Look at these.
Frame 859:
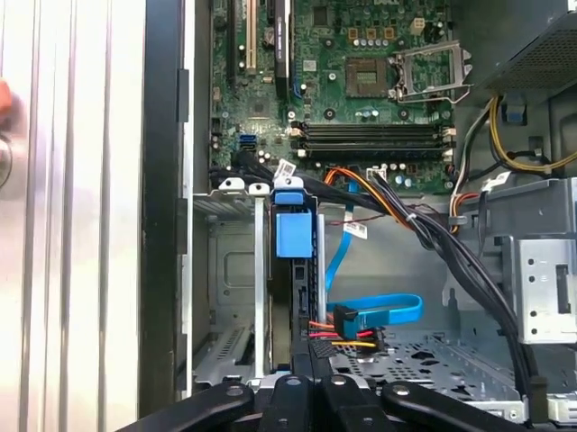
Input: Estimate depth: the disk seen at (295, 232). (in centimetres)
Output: 21.6 centimetres
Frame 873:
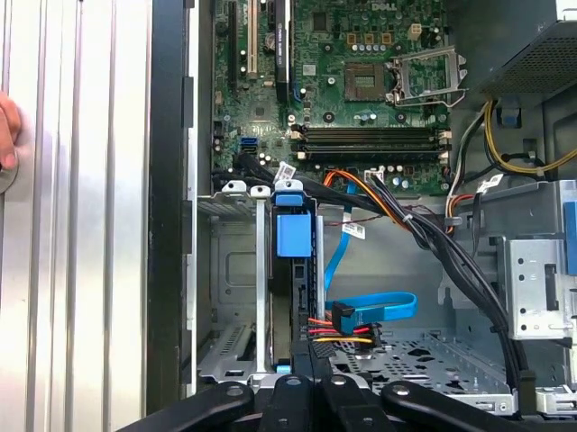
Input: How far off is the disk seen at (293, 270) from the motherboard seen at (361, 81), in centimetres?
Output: 24.4 centimetres
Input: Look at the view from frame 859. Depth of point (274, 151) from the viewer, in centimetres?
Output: 36.1 centimetres
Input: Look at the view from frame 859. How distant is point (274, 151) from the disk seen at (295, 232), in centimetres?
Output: 16.5 centimetres
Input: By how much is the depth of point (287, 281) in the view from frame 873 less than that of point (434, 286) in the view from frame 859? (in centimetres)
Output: 14.3 centimetres
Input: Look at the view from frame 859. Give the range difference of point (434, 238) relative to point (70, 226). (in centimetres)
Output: -7.7 centimetres
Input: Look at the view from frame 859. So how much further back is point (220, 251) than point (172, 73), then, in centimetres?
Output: 16.7 centimetres
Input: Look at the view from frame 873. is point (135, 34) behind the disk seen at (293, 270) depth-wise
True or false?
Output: True
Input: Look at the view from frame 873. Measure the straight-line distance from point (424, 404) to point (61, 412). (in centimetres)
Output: 41.1 centimetres
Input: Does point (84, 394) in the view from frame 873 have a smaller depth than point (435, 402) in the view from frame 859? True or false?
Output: False
